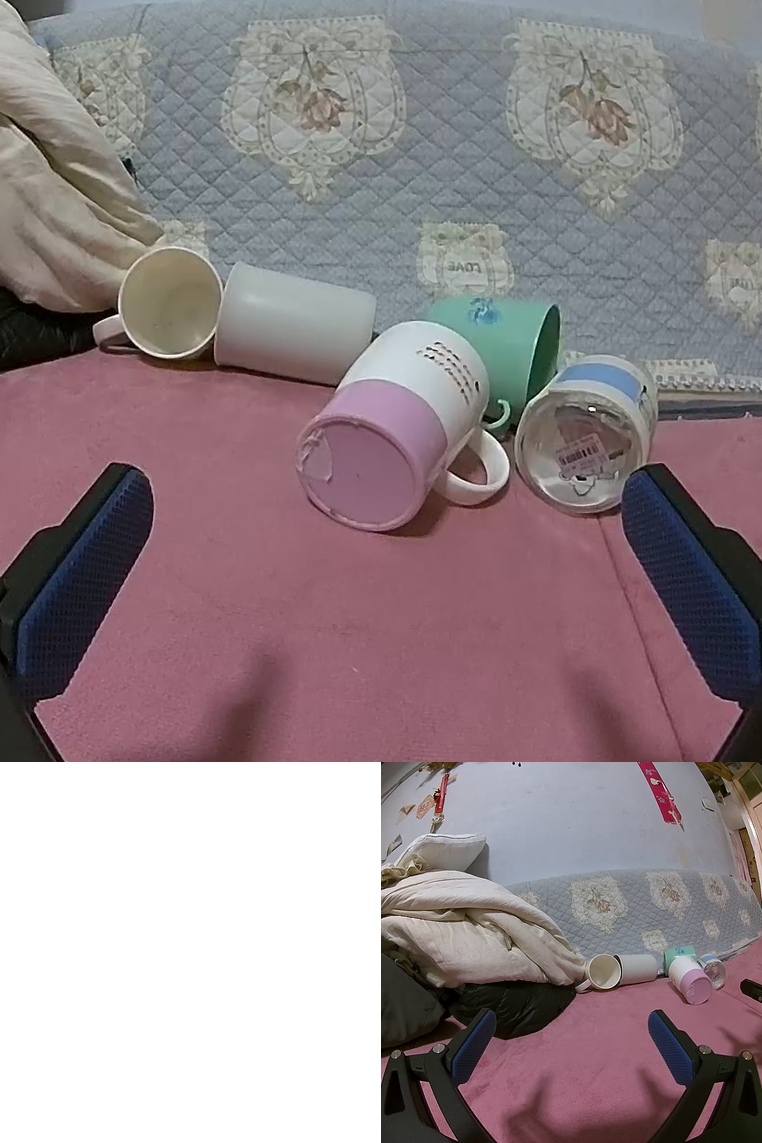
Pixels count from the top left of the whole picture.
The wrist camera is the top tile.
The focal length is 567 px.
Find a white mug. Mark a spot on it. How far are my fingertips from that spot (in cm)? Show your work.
Where the fingertips would meet: pixel (392, 459), depth ≈ 12.9 cm
White mug: pixel (170, 305), depth ≈ 40.2 cm
Ahead = object depth − fingertip depth = 40.2 − 12.9 = 27.3 cm
Right of the fingertips ≈ -16.4 cm
Down from the fingertips ≈ -3.5 cm
Total distance = √(ahead² + right² + down²) = √(27.3² + (-16.4)² + (-3.5)²) = 32.0 cm
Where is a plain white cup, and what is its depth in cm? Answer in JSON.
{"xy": [297, 329], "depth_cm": 39.3}
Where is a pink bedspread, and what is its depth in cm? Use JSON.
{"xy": [391, 697], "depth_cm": 16.0}
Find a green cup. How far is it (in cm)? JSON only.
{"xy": [505, 341], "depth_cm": 36.9}
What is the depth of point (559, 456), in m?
0.314
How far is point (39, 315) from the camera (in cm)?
36.7
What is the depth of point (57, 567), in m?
0.070
